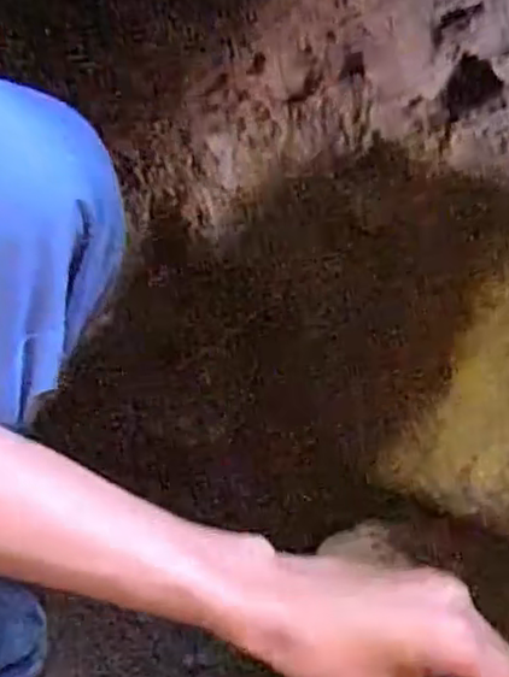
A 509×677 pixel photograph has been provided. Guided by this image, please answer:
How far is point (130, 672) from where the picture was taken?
0.61 m

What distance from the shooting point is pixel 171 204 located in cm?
60.3

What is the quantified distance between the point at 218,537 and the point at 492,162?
0.38m

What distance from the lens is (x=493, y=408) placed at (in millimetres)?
531

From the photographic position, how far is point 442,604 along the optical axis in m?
0.35

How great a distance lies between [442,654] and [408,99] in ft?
1.24

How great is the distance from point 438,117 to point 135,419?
30.1 cm

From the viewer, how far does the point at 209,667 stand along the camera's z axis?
2.043ft

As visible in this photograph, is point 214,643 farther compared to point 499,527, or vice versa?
point 214,643

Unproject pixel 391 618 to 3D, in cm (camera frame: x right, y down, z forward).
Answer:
(6.0, 12.3, 35.1)

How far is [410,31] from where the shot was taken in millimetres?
550

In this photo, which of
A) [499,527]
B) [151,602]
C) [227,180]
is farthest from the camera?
[227,180]

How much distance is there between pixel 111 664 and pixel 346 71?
462mm

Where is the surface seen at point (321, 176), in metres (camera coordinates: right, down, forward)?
(0.046, -0.112, 0.601)

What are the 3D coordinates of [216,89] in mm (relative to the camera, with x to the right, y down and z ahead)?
(-26, -163, 566)

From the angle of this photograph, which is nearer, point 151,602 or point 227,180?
point 151,602

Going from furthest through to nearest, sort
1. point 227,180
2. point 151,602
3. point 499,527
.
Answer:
point 227,180 → point 499,527 → point 151,602

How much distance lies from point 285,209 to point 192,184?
6.9 cm

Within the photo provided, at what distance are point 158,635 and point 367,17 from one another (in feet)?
1.53

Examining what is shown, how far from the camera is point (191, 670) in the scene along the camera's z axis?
62.1 centimetres

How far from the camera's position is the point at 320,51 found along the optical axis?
55.2 cm

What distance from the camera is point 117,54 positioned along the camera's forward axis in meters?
0.55
